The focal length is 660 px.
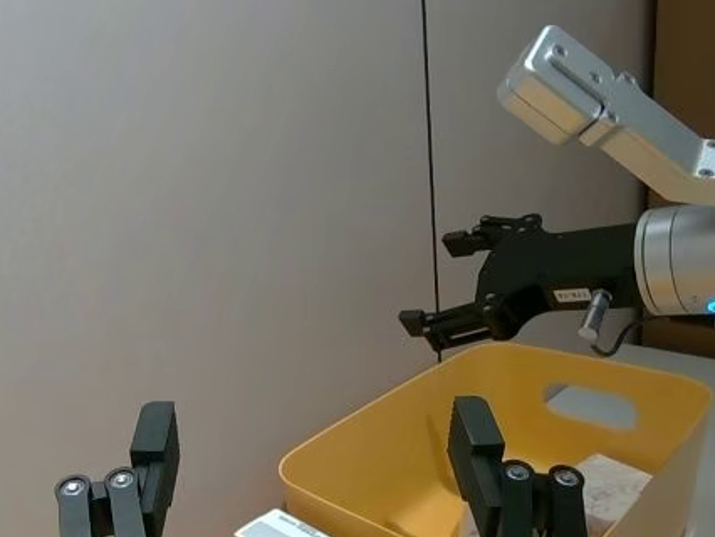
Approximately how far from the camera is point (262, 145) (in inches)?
16.43

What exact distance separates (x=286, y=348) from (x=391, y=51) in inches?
9.14

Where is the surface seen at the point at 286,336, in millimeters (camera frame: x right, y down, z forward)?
(-50, 47, 454)

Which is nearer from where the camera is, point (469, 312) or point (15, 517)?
point (15, 517)

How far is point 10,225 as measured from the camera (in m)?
0.304

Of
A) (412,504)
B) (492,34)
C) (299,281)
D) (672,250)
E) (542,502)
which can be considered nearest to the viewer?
(542,502)

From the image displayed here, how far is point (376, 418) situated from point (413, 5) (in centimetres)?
31.8

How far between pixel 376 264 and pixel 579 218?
348 millimetres

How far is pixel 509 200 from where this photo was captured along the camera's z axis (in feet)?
2.147

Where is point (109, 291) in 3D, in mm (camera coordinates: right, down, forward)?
(-135, 12, 348)

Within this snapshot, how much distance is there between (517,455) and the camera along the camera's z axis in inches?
24.81

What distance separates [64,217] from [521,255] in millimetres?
261

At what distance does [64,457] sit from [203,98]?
8.49 inches

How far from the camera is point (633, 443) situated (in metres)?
0.560

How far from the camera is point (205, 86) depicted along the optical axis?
0.380m

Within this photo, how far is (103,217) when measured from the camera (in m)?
0.340

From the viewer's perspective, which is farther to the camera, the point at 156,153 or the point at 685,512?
the point at 685,512

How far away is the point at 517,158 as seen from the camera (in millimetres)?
654

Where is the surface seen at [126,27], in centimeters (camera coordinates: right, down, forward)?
(-12.0, -12.6, 33.8)

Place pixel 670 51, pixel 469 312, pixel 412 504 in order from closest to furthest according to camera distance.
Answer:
pixel 469 312
pixel 412 504
pixel 670 51

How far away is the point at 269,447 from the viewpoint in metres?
0.454

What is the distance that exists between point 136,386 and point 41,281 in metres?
0.086

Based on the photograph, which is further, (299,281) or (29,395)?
(299,281)
